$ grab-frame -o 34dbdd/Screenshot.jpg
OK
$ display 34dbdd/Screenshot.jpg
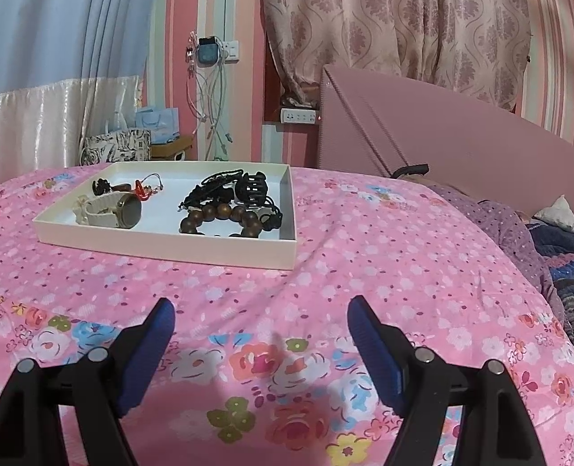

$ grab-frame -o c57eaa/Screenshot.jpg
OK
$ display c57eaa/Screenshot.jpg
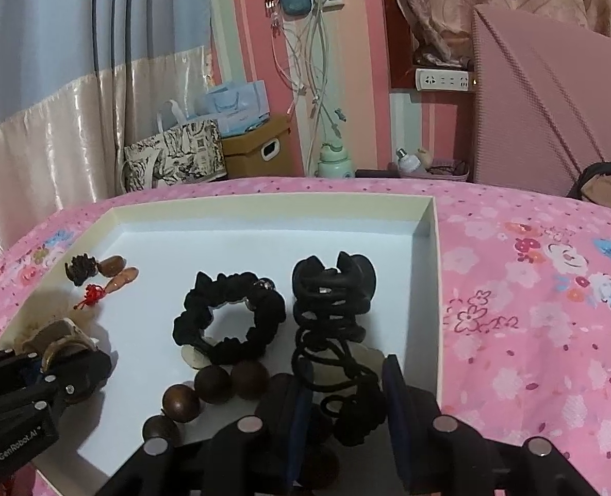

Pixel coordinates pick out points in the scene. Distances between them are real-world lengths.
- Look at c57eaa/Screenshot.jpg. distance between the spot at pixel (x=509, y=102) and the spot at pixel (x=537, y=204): 21.8 inches
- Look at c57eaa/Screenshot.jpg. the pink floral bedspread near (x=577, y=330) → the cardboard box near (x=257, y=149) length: 31.6 inches
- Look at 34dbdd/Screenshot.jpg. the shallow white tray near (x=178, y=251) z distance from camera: 10.0 inches
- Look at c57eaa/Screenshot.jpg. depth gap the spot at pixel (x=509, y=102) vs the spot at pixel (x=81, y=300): 13.8 inches
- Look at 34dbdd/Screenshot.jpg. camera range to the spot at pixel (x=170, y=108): 40.4 inches
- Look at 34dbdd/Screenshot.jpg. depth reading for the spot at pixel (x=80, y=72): 20.4 inches
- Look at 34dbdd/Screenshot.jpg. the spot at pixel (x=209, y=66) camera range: 38.1 inches
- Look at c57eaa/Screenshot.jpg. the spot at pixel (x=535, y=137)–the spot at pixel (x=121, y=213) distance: 33.5 inches
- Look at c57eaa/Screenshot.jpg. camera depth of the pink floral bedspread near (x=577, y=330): 4.7 inches
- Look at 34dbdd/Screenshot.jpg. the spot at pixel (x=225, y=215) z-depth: 13.2 inches
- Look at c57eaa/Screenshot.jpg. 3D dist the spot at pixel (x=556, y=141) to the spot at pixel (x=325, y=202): 29.0 inches
